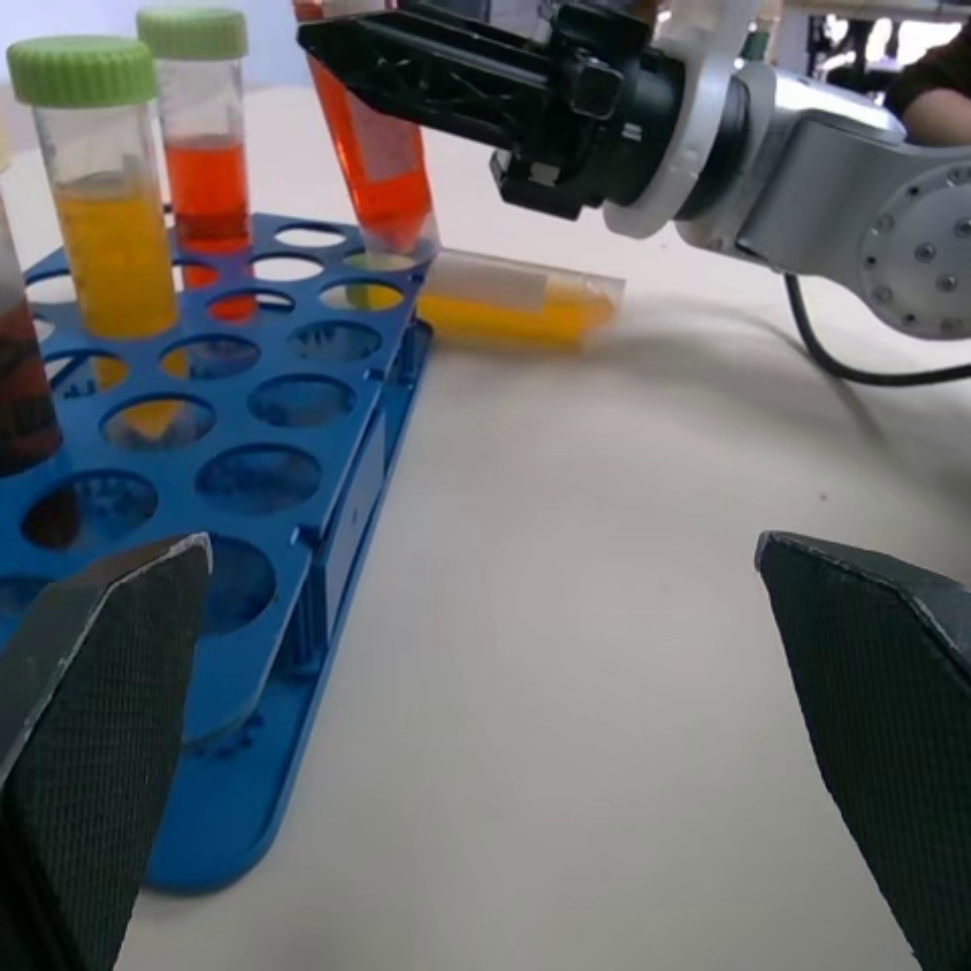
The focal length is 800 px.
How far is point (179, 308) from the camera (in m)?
0.26
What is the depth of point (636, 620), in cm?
21.1
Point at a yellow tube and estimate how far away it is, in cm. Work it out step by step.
Location: (518, 314)
Edge pixels: (512, 346), (526, 264)
Apparent size = √((526 - 512)² + (346 - 264)²) = 83 px
Actual size ≈ 3.6 cm
Distance = focal length · actual size / apparent size = 800 · 3.6 / 83 = 34.7 cm
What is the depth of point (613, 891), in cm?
15.2
